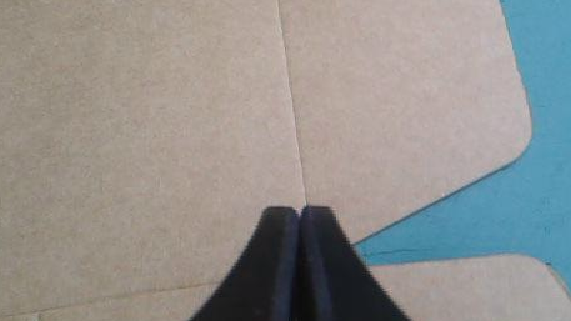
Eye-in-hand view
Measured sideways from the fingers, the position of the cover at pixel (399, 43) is 46 millimeters right.
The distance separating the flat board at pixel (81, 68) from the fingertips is 215 millimeters.
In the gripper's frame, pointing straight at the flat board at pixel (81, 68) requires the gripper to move down.
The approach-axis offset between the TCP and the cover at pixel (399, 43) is 161 millimeters.
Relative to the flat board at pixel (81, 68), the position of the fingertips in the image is lower.
